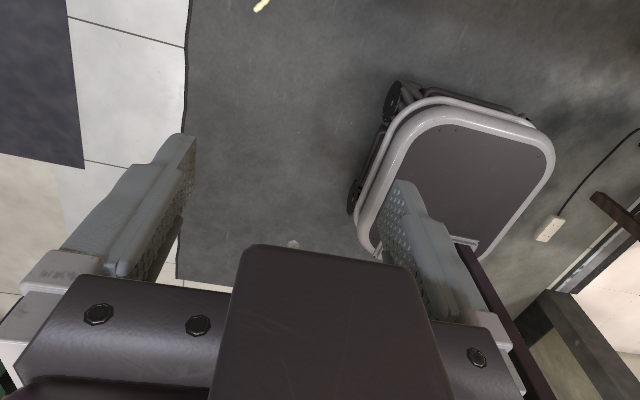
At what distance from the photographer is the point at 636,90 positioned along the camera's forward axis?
920 millimetres

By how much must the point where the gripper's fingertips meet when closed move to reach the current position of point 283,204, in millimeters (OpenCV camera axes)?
(-112, 23, 959)

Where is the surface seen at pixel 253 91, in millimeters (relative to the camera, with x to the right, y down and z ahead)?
(-180, -294, 891)

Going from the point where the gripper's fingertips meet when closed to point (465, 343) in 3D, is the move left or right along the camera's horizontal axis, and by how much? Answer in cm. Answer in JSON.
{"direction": "right", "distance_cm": 4.6}

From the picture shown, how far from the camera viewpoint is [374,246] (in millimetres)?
903

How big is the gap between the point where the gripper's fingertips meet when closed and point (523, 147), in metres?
0.75

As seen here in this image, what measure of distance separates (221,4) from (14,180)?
34.30 inches

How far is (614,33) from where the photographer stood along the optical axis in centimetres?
83.2

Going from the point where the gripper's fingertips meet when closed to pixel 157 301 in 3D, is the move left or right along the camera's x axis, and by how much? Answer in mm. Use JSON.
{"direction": "left", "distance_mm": 21}

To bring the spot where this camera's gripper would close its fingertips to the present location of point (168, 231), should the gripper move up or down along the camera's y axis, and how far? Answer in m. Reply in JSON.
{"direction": "down", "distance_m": 0.020}

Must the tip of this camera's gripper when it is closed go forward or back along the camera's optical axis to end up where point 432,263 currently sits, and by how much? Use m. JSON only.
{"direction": "back", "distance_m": 0.044}

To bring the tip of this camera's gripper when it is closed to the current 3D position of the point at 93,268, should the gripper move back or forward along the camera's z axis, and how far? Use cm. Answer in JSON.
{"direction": "back", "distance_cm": 8.0}

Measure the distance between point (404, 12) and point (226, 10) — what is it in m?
0.42

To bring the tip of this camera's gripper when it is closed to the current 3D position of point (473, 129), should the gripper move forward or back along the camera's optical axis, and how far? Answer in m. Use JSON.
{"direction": "forward", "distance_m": 0.551}

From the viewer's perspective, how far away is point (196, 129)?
950mm

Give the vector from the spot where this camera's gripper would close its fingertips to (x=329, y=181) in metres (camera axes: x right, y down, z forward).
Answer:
(0.043, -0.052, 0.910)

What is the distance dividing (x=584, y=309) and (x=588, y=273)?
27.3 centimetres

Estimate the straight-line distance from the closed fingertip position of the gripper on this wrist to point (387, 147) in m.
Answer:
0.69

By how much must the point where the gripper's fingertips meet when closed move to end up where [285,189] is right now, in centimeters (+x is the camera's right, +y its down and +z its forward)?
(-10.1, -2.6, 92.3)

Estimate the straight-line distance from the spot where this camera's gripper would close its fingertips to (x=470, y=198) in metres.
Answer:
0.76
